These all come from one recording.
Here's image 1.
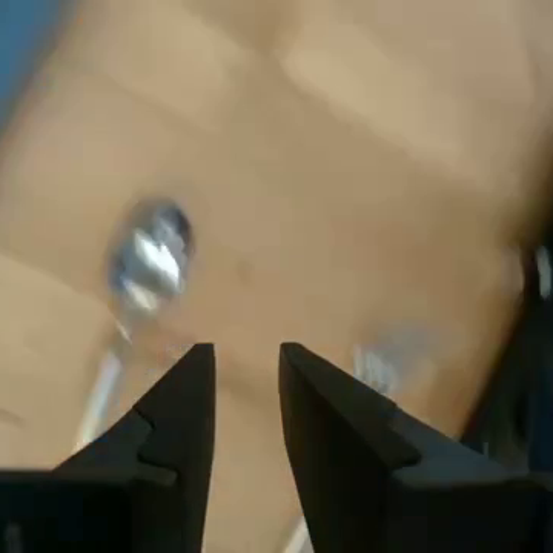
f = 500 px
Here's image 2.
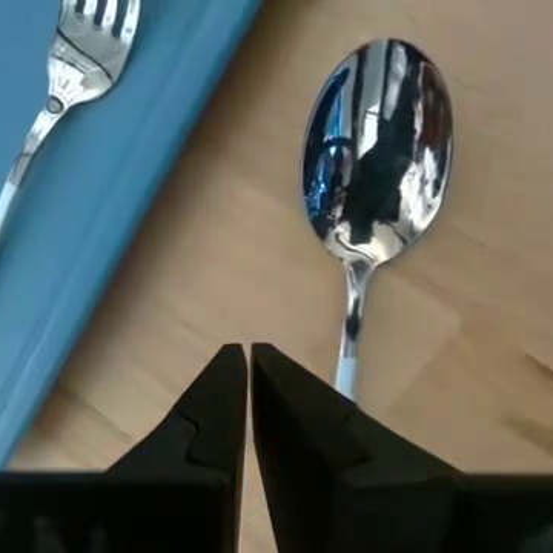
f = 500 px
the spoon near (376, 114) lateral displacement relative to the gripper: right: 1 inch
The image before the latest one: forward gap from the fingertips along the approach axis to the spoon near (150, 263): 5 inches
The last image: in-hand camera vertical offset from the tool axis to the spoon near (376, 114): up: 2 inches
